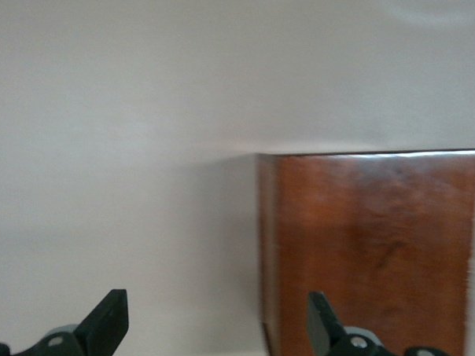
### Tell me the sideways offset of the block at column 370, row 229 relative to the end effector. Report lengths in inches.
right 7.1

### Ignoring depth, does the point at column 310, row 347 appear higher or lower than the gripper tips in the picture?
lower

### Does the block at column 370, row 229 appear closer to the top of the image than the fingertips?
yes

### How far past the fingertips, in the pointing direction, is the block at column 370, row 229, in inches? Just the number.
8.6

